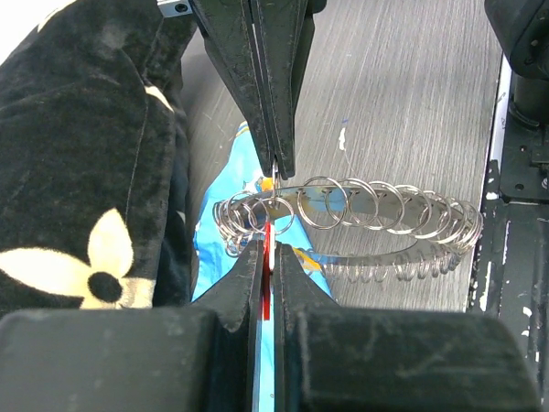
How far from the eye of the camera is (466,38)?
0.415 metres

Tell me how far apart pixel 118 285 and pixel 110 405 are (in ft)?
1.062

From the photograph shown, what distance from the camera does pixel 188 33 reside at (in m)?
0.490

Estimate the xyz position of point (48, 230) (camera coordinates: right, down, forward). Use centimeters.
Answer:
(-19.3, 2.1, 30.2)

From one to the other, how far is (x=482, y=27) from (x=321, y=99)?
19.9 centimetres

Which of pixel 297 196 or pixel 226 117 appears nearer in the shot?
pixel 297 196

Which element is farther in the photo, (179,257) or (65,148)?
(179,257)

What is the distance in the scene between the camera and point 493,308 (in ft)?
0.927

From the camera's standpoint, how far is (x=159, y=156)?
388 millimetres

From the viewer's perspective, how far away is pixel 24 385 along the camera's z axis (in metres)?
0.030

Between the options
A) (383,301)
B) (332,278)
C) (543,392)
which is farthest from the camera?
(332,278)

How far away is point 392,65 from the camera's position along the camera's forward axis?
1.461 ft

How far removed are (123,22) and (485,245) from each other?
1.549 feet

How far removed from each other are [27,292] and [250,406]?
0.272 meters

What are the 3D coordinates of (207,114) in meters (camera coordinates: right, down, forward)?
(-0.106, -0.144, 0.566)

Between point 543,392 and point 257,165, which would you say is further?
point 257,165

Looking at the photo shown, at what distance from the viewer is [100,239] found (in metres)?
0.322

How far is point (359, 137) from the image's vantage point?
0.416 metres

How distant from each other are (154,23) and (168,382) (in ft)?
1.717

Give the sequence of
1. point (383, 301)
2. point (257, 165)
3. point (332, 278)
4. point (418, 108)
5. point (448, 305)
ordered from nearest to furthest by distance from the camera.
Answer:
1. point (448, 305)
2. point (383, 301)
3. point (332, 278)
4. point (418, 108)
5. point (257, 165)

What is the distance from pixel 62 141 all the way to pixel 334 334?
38.3 centimetres

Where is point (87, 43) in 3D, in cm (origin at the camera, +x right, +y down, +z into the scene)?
(-21.9, -19.0, 41.3)

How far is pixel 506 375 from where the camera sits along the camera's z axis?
0.031 meters
